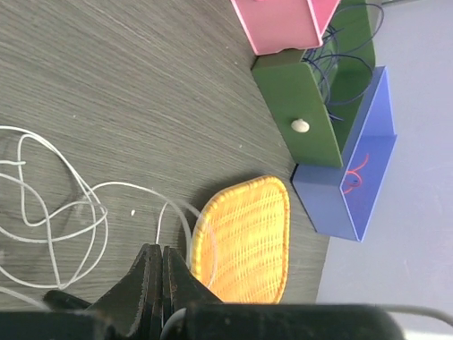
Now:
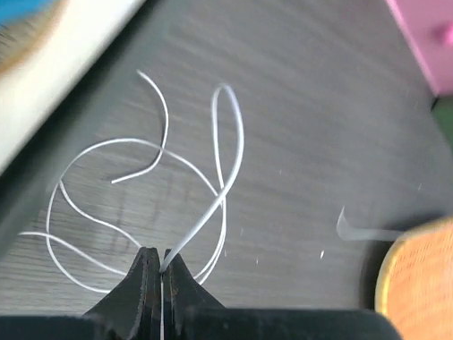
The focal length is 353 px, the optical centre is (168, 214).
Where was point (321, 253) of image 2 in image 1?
[132, 212]
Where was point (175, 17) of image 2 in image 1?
out of view
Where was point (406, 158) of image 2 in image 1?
[227, 117]
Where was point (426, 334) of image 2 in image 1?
[244, 287]
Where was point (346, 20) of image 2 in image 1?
out of view
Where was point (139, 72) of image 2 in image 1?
out of view
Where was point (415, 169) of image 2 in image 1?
[236, 129]
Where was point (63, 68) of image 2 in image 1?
out of view
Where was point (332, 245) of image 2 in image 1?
[144, 203]
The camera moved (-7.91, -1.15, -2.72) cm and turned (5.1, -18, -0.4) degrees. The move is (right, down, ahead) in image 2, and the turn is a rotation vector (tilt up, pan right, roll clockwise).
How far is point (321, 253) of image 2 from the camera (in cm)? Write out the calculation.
Same point in image 1: (132, 212)
Lens distortion: small
Corrected for the turn = (132, 212) rotated by (-5.1, 18, 0.4) degrees = (244, 244)
Disparity in x = 244 - 321 = -77 px
Pixels from centre = 244 - 168 = 76 px
Depth = (focal length × move right - pixels from centre × move ahead) / disparity = (353 × (-7.91) - 76 × (-2.72)) / (-77) = (-2792.23 - (-206.72)) / (-77) = -2585.51 / (-77) = 33.6 cm
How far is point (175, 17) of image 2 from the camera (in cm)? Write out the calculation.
Same point in image 1: out of view, so can't triangulate
Estimated depth ≈ 23.6 cm
